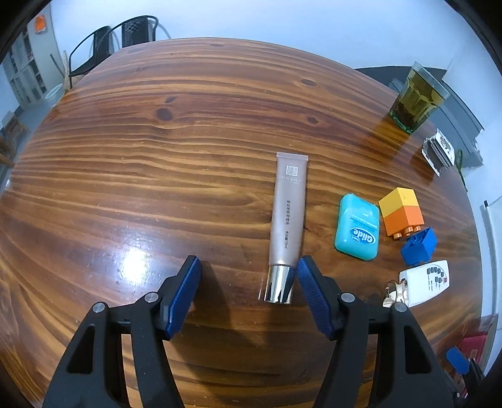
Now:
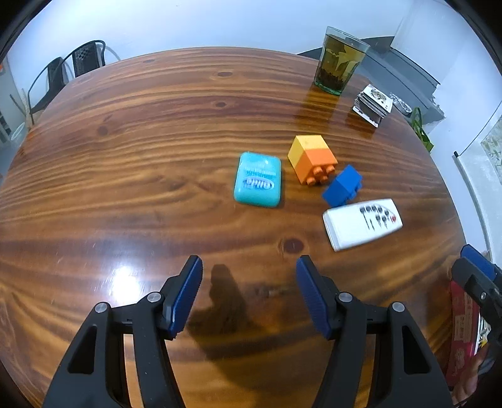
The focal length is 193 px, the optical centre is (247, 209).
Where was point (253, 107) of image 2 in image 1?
[343, 132]
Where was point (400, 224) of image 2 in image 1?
[448, 285]
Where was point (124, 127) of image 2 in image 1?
[194, 117]
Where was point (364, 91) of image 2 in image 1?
[435, 137]
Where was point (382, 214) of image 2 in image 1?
[439, 275]
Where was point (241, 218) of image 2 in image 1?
[337, 269]
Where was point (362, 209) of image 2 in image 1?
[428, 270]
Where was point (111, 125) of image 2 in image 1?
[176, 109]
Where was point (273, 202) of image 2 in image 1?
[369, 256]
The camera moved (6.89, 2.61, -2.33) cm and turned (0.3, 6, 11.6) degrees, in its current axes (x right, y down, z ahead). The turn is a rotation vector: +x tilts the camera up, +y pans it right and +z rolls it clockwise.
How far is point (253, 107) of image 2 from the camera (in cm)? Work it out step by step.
In image 1: (343, 132)
Lens distortion: too large to triangulate
Estimated depth ≈ 24.0 cm
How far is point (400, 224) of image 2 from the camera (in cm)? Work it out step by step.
In image 1: (448, 285)
Lens distortion: too large to triangulate
Estimated depth ≈ 16.7 cm
